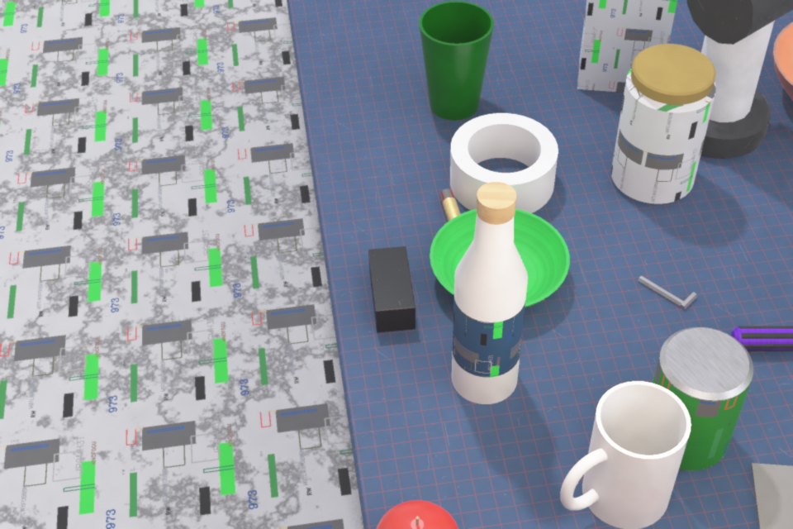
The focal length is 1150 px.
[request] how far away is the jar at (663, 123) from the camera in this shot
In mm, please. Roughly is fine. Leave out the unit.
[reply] 1114
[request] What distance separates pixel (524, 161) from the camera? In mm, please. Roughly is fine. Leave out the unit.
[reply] 1243
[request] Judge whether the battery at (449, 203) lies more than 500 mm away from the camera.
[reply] Yes
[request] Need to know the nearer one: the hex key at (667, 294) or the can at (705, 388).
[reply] can
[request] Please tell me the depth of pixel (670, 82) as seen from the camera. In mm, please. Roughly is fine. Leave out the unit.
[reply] 1102
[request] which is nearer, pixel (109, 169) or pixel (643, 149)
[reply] pixel (643, 149)
